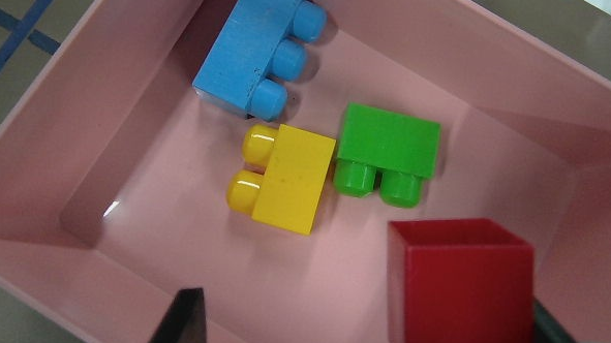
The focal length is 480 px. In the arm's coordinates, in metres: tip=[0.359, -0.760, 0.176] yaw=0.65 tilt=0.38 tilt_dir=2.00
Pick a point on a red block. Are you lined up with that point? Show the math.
Red block: at (459, 278)
Going straight down, the gripper lands at: (312, 273)
Offset right in the image: about 0.024 m
Offset up in the image: about 0.007 m
Image right, in the arm's axes = (cos(yaw), sin(yaw)) = (cos(0.65), sin(0.65)) = (0.796, 0.605)
Image up, in the arm's axes = (-sin(yaw), cos(yaw)) = (-0.605, 0.796)
Move = offset right * image right + offset up * image up = 0.024 * (0.796, 0.605) + 0.007 * (-0.605, 0.796) = (0.015, 0.020) m
Goal = tip + move = (0.359, -0.760) + (0.015, 0.020) = (0.374, -0.740) m
Distance to move = sqrt(0.015^2 + 0.020^2) = 0.025 m
Lined up (within 0.02 m)? 0.025 >= 0.02, so no
